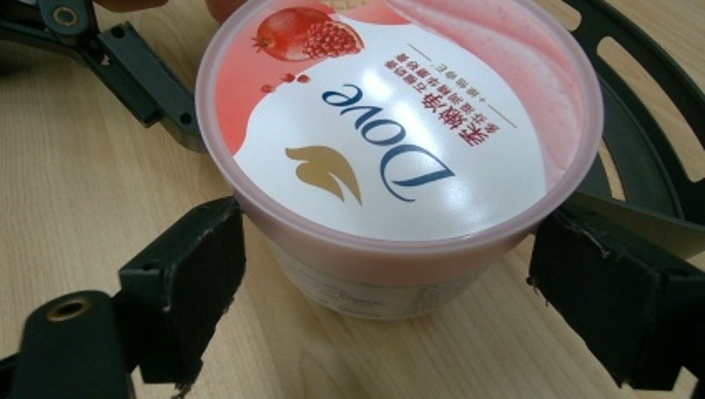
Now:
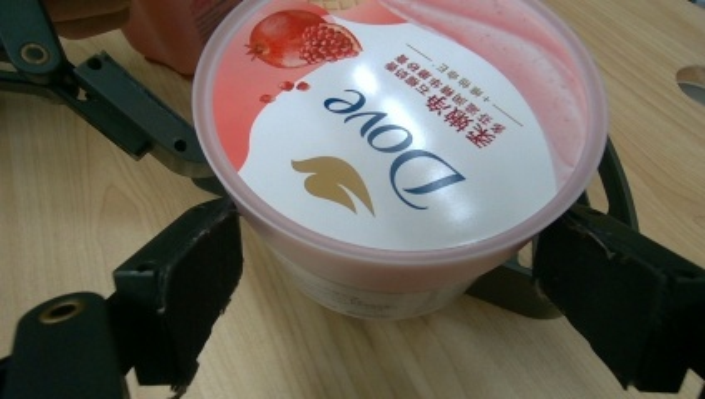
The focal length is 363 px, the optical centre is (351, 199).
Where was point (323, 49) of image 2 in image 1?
moved
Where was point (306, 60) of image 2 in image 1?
moved
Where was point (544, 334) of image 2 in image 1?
hidden
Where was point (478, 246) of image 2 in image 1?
moved
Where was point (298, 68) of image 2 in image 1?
moved
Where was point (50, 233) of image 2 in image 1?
[154, 184]
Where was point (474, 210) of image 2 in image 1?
moved
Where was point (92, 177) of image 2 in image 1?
hidden
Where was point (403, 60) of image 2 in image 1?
moved
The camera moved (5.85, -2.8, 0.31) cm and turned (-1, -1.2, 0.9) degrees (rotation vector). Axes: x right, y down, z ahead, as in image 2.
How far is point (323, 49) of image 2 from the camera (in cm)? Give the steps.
In image 1: it moved, so can't triangulate
Depth: about 7.9 cm
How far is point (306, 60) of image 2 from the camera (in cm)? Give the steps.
In image 1: it moved, so can't triangulate
Depth: about 7.8 cm
